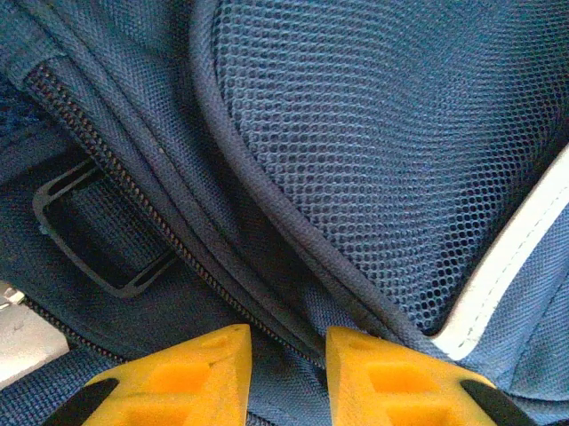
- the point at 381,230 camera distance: 3 inches
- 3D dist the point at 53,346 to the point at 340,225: 3 inches
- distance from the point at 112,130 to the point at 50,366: 3 inches
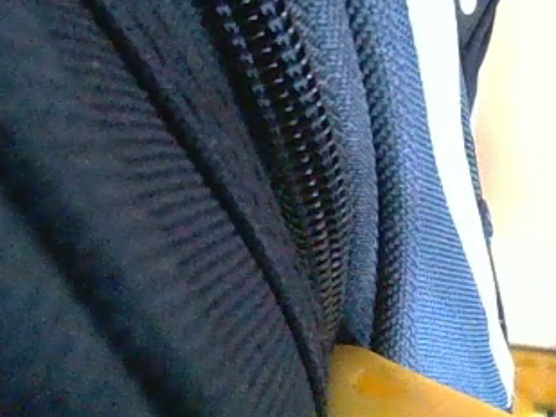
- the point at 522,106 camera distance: 27 inches
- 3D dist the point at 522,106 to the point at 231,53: 27 inches
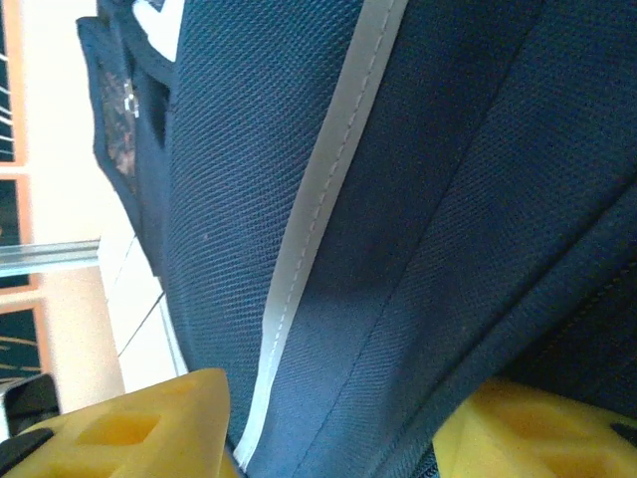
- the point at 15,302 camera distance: 27 inches
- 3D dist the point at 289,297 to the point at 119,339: 25 inches
